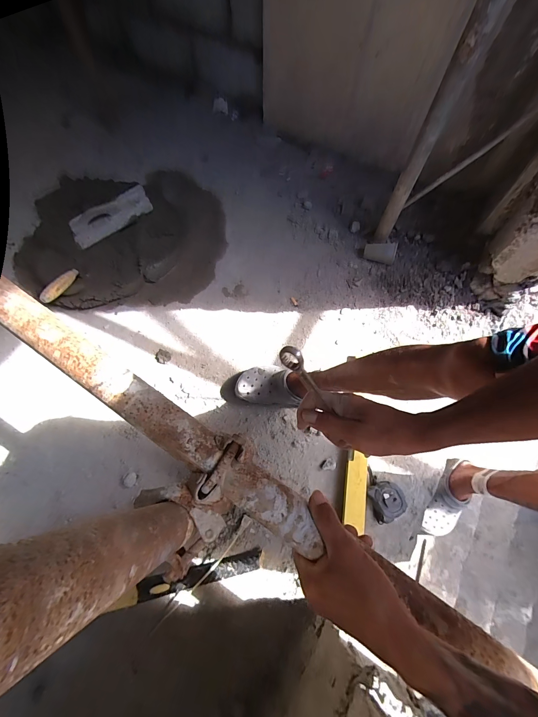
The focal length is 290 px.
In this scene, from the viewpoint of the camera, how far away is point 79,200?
999mm

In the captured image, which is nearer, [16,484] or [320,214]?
[16,484]

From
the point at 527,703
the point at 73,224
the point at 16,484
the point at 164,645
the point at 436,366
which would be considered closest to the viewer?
the point at 527,703

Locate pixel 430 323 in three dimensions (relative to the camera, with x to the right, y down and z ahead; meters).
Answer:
(0.507, -0.110, 0.921)

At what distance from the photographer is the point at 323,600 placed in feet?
0.934

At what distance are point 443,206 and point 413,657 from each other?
1201 millimetres

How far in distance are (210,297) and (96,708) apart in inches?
38.87

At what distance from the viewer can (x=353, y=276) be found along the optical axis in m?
0.992

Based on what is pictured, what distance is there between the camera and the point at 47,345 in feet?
1.113

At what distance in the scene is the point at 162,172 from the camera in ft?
3.733

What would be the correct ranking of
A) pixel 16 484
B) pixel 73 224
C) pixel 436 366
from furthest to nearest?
1. pixel 73 224
2. pixel 16 484
3. pixel 436 366

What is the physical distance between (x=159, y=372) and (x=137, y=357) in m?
0.093

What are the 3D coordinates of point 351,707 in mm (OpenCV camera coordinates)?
(108, 457, 385)

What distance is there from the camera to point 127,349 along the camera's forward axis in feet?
2.944

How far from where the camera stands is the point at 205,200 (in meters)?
1.129

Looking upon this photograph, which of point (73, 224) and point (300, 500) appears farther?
point (73, 224)

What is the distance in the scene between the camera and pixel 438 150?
914 millimetres

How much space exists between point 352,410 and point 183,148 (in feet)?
4.191

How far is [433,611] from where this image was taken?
29.9cm

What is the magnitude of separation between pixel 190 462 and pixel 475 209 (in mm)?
1212

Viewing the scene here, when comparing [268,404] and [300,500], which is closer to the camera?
[300,500]

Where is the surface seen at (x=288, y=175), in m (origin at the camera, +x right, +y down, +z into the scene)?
(0.075, -0.711, 1.146)

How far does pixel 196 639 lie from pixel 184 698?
9.5 centimetres
